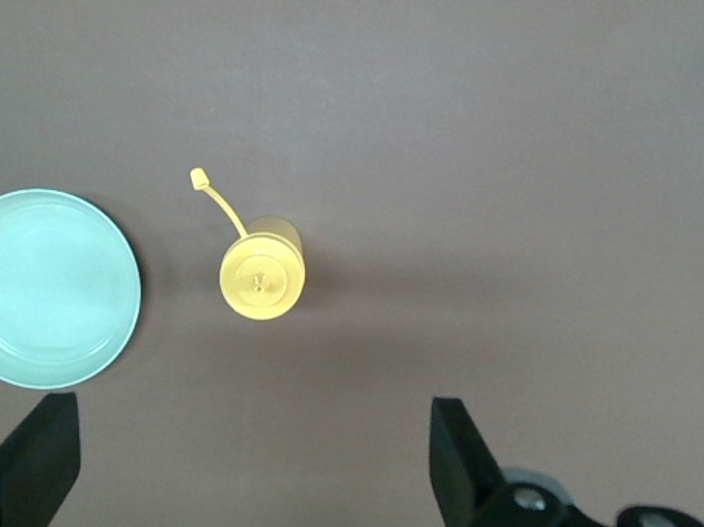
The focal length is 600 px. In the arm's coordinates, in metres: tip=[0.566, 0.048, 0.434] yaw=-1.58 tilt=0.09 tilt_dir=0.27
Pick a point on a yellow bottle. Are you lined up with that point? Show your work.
Yellow bottle: at (262, 269)
Going straight down, the gripper lands at: (290, 267)
Error right in the picture ≈ -0.020 m
Error up in the picture ≈ -0.001 m
Picture right, in the arm's axes = (cos(yaw), sin(yaw)) = (cos(-1.58), sin(-1.58)) = (-0.009, -1.000)
Picture up, in the arm's axes = (-sin(yaw), cos(yaw)) = (1.000, -0.009)
Move = error right × picture right + error up × picture up = -0.020 × (-0.009, -1.000) + (-0.001) × (1.000, -0.009) = (-0.001, 0.020) m
Target = tip + move = (0.566, 0.048) + (-0.001, 0.020) = (0.565, 0.068) m
Distance to move = √((-0.001)² + 0.020²) = 0.02002 m
Lined up (within 0.02 m)? 0.02002 ≥ 0.02, so no
